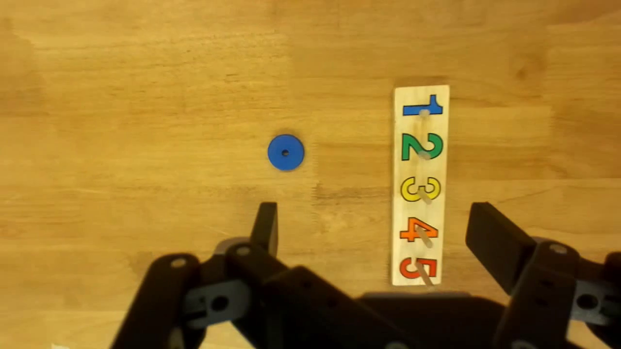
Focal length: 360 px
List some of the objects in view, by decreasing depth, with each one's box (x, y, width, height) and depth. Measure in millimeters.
blue ring: [267, 134, 38, 37]; 379 mm
wooden number peg board: [392, 85, 57, 201]; 356 mm

